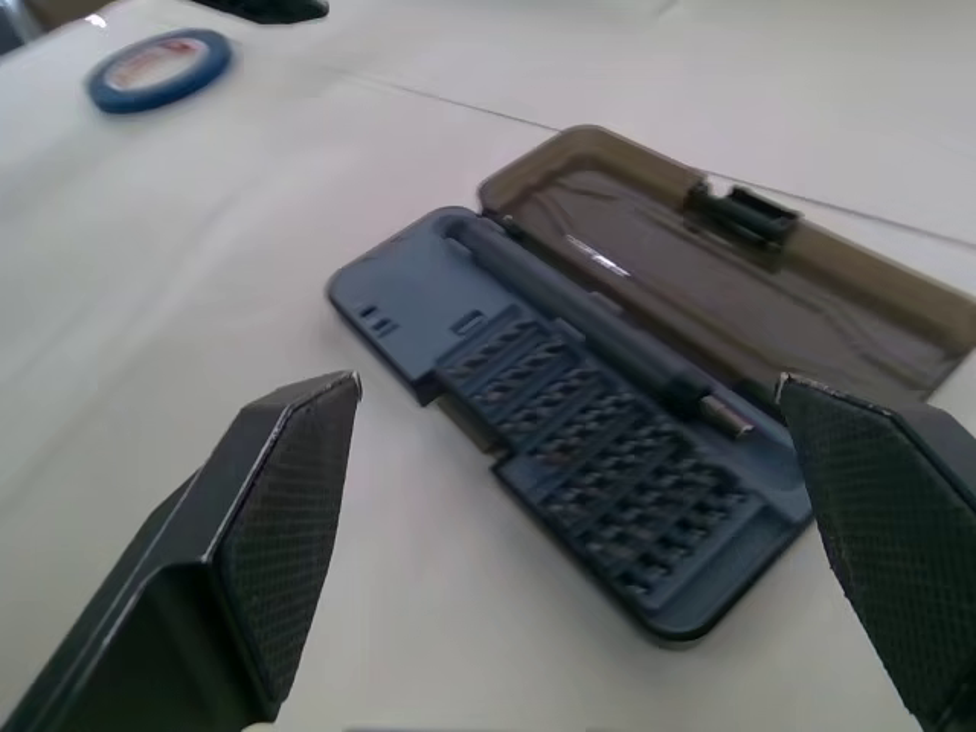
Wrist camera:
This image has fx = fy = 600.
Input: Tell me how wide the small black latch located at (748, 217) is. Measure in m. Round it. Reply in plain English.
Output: 0.02 meters or so.
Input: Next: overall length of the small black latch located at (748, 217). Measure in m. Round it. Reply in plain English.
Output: 0.05 meters end to end.
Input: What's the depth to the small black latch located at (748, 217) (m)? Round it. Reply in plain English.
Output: Its depth is about 0.26 meters.
